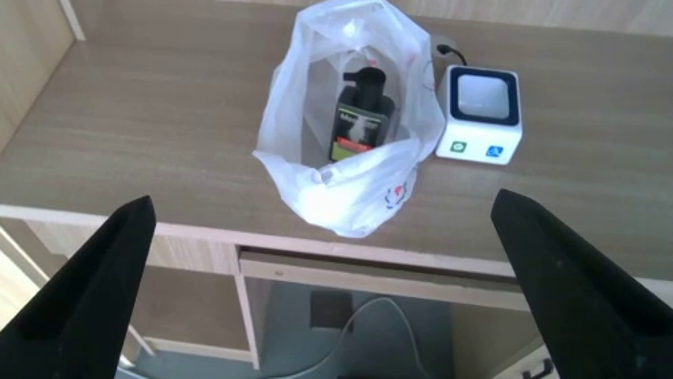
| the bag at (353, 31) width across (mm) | 205 |
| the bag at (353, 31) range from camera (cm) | 63 |
